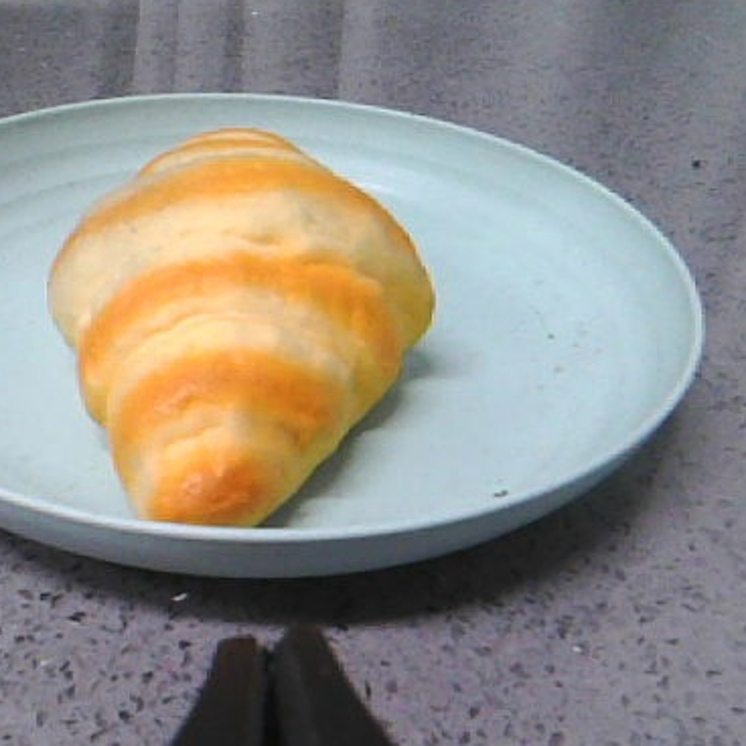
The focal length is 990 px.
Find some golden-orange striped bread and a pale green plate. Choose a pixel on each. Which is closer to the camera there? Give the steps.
Golden-orange striped bread: pixel (230, 319), depth ≈ 19.4 cm
Pale green plate: pixel (572, 380), depth ≈ 23.9 cm
Comparison: 19.4 < 23.9
Answer: golden-orange striped bread
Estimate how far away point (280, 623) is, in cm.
18.6
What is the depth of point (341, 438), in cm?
20.8
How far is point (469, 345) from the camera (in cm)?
25.4
